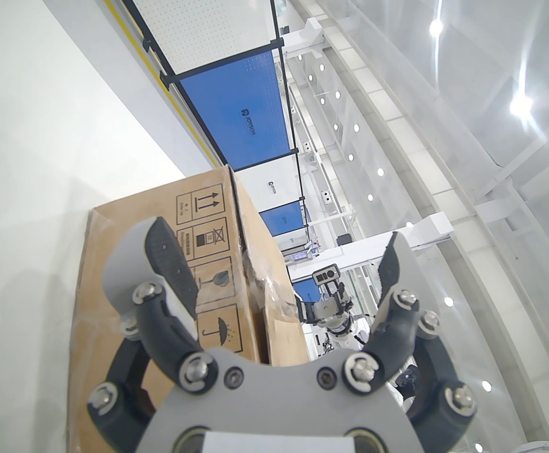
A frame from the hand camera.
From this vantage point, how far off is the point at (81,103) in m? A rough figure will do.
0.26 m
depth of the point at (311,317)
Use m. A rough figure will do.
0.47 m
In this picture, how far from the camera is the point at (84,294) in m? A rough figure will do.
0.19 m
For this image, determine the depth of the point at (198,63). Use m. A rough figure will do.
1.96 m
